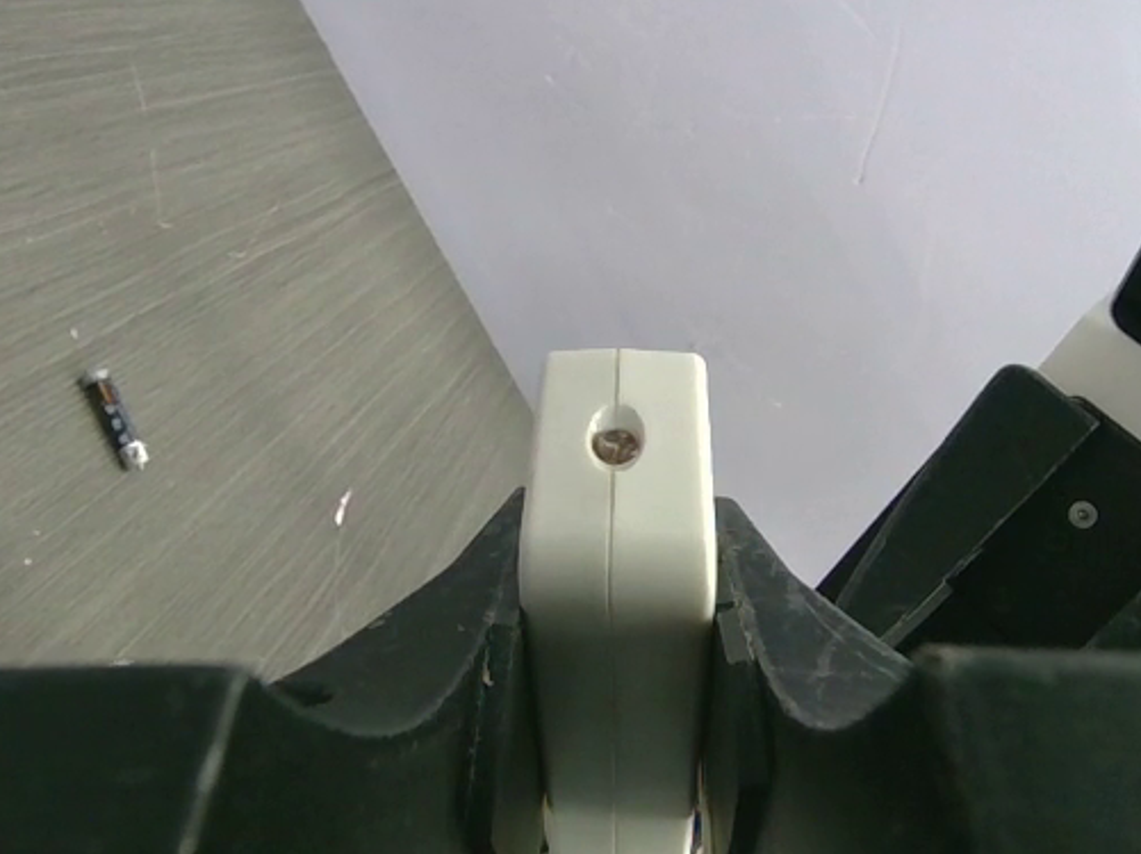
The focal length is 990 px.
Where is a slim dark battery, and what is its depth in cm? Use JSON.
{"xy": [94, 383], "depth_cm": 39.9}
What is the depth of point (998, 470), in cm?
20.6
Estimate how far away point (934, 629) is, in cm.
21.0
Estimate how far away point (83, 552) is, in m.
0.367
